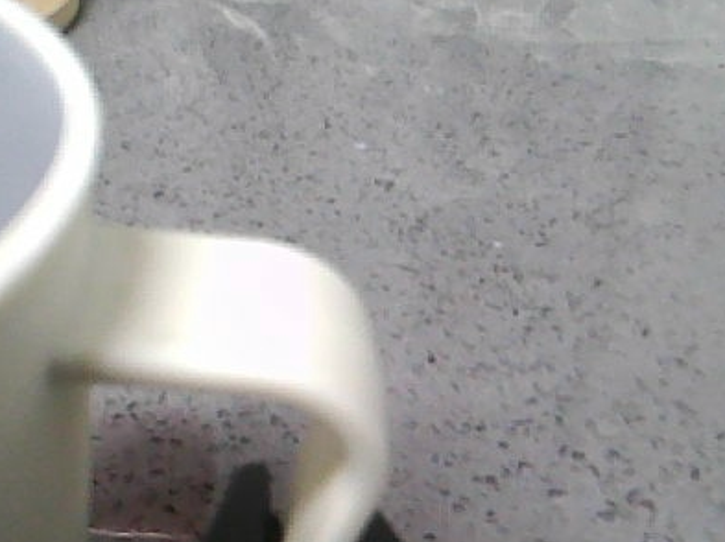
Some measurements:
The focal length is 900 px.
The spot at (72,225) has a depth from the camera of 6.2 cm.
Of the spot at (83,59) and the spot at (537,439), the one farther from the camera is the spot at (83,59).
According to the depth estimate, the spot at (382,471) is 7.7 cm from the camera.
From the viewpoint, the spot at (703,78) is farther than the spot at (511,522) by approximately 15.1 cm.
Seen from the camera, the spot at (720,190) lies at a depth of 24.2 cm.
